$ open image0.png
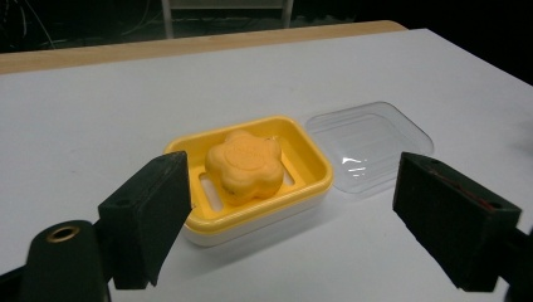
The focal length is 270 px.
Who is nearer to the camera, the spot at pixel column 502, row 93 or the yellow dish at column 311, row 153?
the yellow dish at column 311, row 153
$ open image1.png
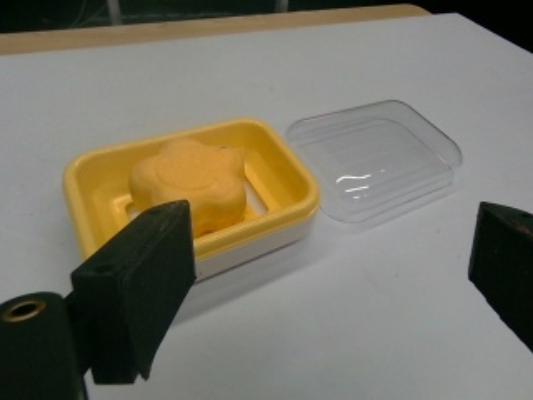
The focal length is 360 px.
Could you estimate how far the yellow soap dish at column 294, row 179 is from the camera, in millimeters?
227 millimeters
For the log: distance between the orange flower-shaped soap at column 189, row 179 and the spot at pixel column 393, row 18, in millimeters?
475 millimeters
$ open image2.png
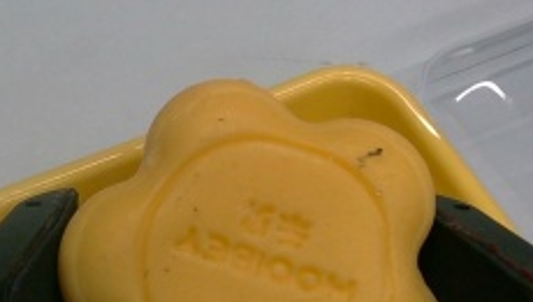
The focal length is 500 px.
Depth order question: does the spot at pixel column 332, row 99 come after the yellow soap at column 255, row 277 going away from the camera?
yes
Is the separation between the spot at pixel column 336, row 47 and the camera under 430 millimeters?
yes
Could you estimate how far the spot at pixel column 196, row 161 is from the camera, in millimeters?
67 millimeters
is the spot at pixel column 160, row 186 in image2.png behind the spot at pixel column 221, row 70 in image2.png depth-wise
no
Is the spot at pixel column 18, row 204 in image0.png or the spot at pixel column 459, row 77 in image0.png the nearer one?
the spot at pixel column 18, row 204 in image0.png
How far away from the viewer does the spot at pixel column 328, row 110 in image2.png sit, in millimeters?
149 millimeters
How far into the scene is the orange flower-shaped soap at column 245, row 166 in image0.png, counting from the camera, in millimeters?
207 millimeters
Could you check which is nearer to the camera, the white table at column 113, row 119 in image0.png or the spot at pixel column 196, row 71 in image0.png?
the white table at column 113, row 119 in image0.png
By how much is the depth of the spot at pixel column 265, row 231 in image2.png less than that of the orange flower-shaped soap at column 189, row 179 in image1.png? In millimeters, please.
129 millimeters
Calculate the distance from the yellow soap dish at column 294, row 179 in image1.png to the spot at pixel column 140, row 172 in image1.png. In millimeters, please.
89 millimeters
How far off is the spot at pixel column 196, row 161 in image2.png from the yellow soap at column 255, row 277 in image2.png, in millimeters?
17 millimeters
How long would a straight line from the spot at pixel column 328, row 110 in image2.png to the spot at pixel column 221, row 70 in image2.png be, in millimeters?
54 millimeters
